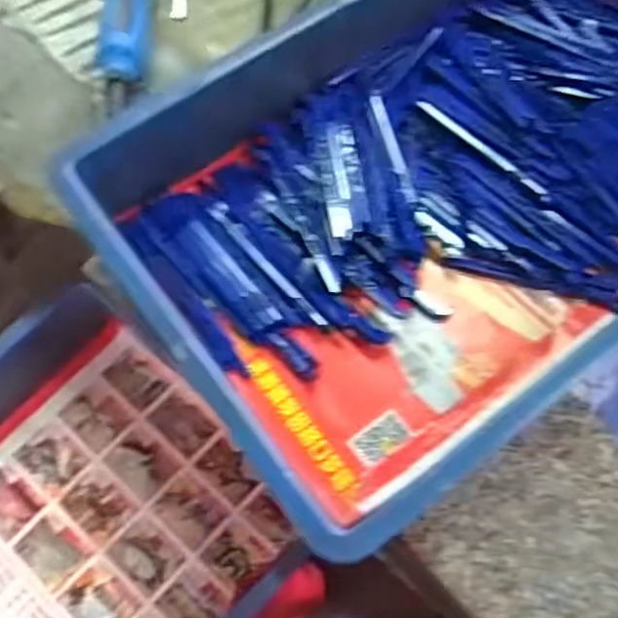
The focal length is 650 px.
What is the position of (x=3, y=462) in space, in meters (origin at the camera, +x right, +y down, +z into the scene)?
(-0.257, 0.132, 0.571)

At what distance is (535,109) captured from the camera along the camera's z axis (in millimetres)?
449

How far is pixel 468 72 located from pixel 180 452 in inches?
15.07

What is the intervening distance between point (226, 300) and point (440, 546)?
20.2 cm

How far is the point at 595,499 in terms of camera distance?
346mm

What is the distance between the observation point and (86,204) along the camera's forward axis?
0.39 metres

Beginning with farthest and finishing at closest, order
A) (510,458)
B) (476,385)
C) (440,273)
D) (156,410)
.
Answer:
(156,410) → (440,273) → (476,385) → (510,458)

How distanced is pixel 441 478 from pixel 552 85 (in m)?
0.29

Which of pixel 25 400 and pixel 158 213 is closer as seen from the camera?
pixel 158 213

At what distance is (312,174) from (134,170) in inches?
4.46

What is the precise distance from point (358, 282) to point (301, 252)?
4.2 cm

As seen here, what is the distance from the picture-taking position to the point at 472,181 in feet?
1.45

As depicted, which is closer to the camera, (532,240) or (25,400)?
(532,240)

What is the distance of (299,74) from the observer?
45.7 centimetres

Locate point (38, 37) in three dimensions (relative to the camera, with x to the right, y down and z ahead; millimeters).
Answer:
(-208, -210, 550)

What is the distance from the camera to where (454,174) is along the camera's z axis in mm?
444

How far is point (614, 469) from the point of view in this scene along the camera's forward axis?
352 millimetres

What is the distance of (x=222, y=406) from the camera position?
0.34 meters

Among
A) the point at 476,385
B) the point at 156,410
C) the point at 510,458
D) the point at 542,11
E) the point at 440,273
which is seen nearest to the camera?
the point at 510,458

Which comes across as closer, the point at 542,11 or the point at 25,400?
the point at 542,11

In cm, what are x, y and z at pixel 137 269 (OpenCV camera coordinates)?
(-9.3, -2.0, 37.0)

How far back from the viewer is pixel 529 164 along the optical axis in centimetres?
43.9

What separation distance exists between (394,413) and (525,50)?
278 mm
